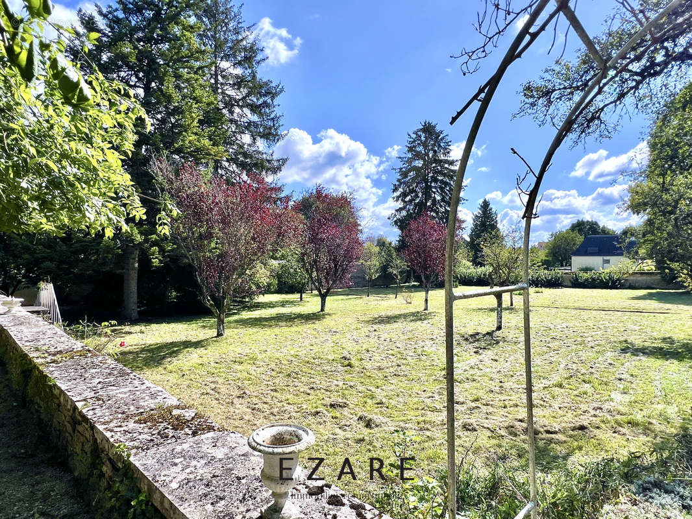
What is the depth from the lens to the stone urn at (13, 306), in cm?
611.3
